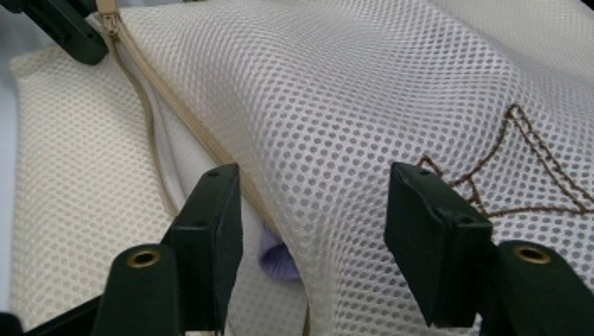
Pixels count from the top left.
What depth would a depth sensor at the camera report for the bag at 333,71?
177 millimeters.

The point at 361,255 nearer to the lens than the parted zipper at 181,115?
Yep.

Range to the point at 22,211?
169 millimeters.

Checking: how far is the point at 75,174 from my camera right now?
183 millimeters.

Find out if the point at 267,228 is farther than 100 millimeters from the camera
Yep.

